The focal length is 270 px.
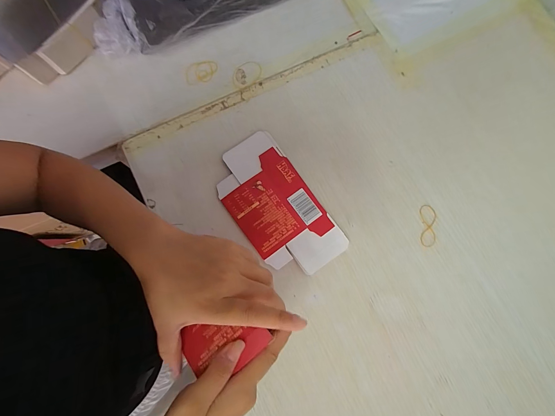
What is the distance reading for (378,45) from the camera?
16.30 inches

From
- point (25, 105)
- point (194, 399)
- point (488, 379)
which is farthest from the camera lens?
point (25, 105)

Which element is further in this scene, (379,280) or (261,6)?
(261,6)

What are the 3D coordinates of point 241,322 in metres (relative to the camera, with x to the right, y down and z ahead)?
(-0.028, 0.089, 0.207)

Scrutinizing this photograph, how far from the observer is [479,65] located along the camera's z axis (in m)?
0.403

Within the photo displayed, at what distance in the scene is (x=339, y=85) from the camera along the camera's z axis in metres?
0.401

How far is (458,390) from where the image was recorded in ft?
1.069

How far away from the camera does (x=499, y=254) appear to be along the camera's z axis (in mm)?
359

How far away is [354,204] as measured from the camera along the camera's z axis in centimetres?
36.4

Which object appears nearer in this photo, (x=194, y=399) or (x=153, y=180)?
(x=194, y=399)

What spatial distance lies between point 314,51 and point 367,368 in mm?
447

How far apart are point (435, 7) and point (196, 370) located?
603mm

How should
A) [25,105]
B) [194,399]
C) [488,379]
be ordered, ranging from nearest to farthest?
[194,399], [488,379], [25,105]

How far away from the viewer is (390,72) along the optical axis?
406 millimetres

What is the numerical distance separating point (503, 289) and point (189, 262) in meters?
0.392

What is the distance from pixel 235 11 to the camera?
0.393 m

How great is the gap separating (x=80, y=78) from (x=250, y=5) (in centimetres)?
27.3

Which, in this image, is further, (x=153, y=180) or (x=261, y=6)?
(x=261, y=6)

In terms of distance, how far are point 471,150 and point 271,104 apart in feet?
0.977

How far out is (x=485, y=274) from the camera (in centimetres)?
35.2

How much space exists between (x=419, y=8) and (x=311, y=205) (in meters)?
0.378

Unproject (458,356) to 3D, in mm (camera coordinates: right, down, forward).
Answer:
(226, 185, 331)

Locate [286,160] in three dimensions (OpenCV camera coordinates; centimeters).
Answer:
(1.3, -6.6, 36.9)
